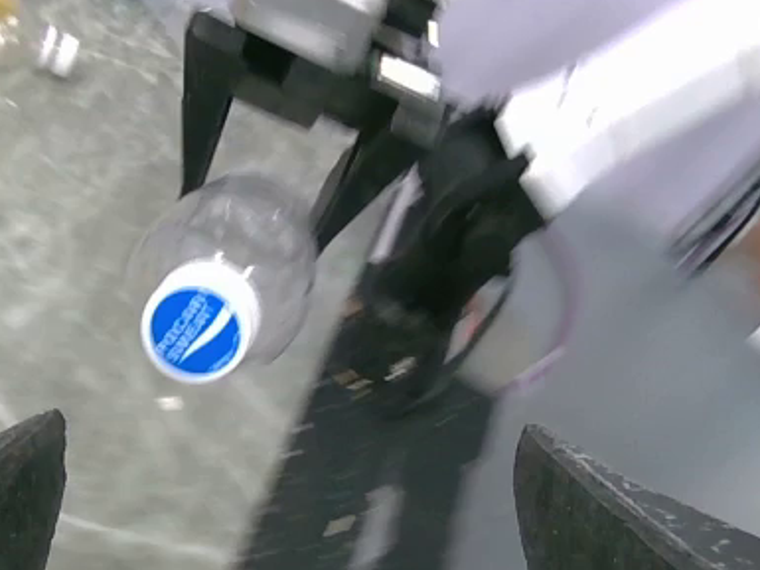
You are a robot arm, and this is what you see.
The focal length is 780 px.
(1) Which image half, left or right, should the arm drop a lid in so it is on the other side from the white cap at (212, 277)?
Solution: right
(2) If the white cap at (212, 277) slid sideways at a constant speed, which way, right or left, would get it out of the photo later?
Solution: right
